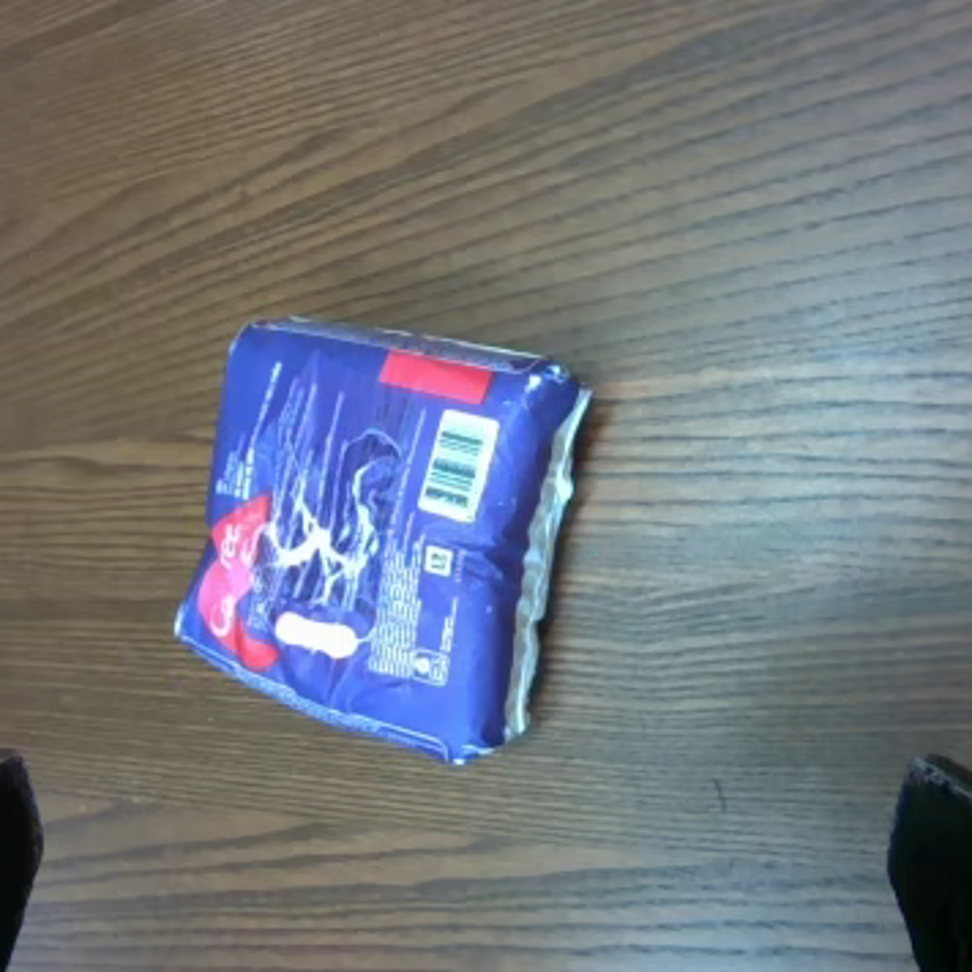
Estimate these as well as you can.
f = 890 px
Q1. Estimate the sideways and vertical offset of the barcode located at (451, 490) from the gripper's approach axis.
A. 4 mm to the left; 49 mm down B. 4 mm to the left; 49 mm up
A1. A. 4 mm to the left; 49 mm down

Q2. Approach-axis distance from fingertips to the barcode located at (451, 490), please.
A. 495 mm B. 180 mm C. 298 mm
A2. B. 180 mm

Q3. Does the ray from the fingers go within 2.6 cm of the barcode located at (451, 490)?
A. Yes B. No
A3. B. No

